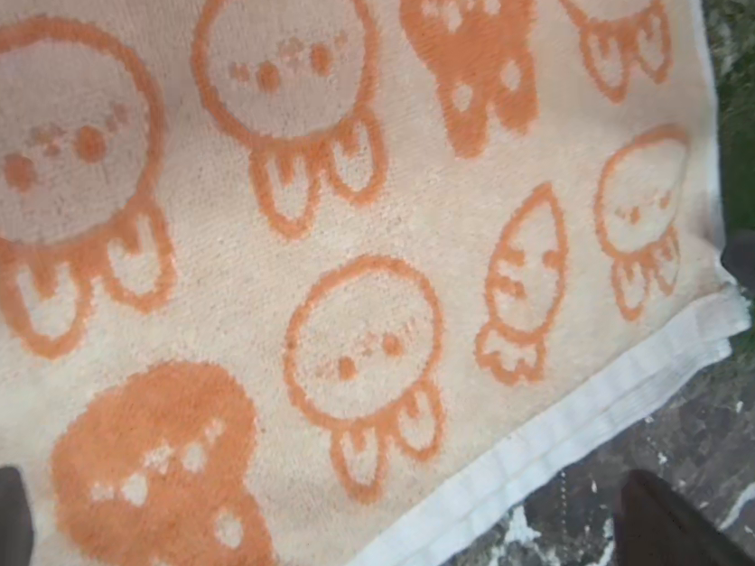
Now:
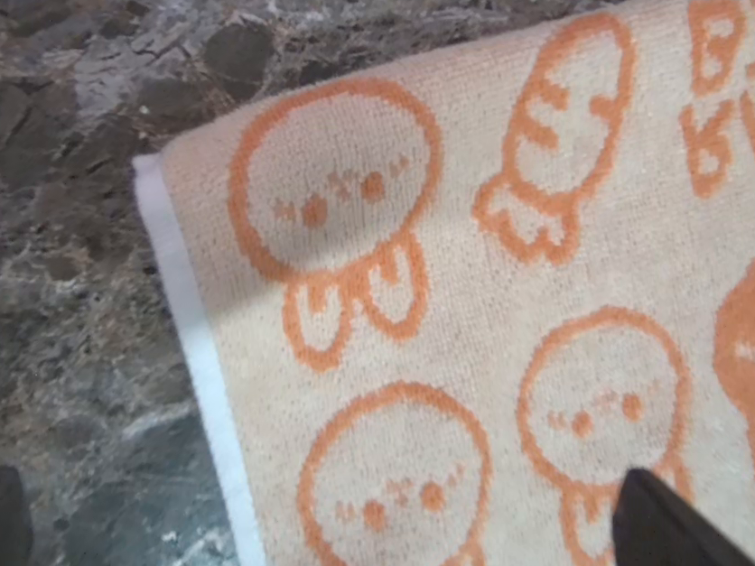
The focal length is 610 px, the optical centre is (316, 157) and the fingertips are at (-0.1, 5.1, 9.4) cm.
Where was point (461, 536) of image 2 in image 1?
[128, 187]
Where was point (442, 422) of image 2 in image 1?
[99, 65]
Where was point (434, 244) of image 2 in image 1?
out of view
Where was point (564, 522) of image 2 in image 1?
[257, 182]
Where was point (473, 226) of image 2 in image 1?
out of view
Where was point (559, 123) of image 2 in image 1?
out of view
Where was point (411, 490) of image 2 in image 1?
[63, 139]
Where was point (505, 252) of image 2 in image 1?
out of view
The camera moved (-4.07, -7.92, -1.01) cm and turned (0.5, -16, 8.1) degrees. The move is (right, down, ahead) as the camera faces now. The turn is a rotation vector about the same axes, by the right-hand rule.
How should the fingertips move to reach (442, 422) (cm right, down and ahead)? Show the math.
Match in image 1: (99, 65)
Lens distortion: small
With the camera's turn undone = (99, 65) rotated by (-0.5, 16, -8.1) degrees = (268, 94)
Shift in y = 94 - 422 = -328 px
Pixels from centre = 94 - 157 = -63 px
Depth = (focal length * move down - pixels from centre * move ahead) / shift = (610 * (-7.92) - (-63) * (-1.01)) / (-328) = (-4831.2 - 63.63) / (-328) = -4894.83 / (-328) = 14.9 cm
Right of the camera: about 3.1 cm
Down from the camera: about 6.1 cm
From the fingertips = (right, down, depth) - fingertips = (3.1, 6.1, 14.9) - (-0.1, 5.1, 9.4) = (3.2, 1.0, 5.5) cm
Between the fingers? no
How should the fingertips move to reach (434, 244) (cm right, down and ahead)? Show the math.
Match in image 1: out of view, so can't triangulate
Depth by eye: about 14.7 cm
Right of the camera = (x - centre x) * depth / focal length = (434 - 316) * 14.7 / 610 = 2.8 cm
Down from the camera = (y - centre y) * depth / focal length = (244 - 157) * 14.7 / 610 = 2.1 cm
From the fingertips = (right, down, depth) - fingertips = (2.8, 2.1, 14.7) - (-0.1, 5.1, 9.4) = (2.9, -3.0, 5.3) cm
Between the fingers? no
